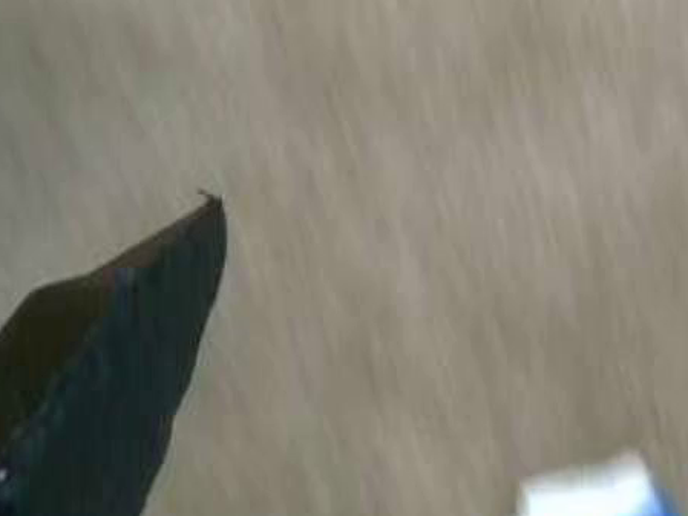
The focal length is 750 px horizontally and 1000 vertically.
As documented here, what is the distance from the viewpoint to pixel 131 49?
0.488m

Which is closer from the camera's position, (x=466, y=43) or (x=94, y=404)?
(x=94, y=404)

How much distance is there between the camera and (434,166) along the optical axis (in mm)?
433

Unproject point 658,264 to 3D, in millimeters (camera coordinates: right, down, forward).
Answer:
(175, 3, 392)

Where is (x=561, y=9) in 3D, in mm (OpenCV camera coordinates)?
(147, -127, 484)

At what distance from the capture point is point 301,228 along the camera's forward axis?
420mm

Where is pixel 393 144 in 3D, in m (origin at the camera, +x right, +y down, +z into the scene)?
(0.030, -0.051, 0.442)

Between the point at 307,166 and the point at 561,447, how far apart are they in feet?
0.619

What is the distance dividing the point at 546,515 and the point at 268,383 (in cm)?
14.3

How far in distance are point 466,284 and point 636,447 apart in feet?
0.358

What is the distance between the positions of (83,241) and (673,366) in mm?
318

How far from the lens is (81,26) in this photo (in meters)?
0.501

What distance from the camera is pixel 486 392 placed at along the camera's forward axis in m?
0.368

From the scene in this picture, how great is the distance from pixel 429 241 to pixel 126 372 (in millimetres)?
323

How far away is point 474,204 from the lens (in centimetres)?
41.9

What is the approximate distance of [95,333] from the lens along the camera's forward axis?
0.298 ft

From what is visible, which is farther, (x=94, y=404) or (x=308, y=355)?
(x=308, y=355)

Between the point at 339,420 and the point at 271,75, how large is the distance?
0.601 ft

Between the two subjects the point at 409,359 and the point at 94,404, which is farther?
the point at 409,359

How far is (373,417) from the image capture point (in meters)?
0.368

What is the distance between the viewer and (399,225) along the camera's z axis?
1.365 feet
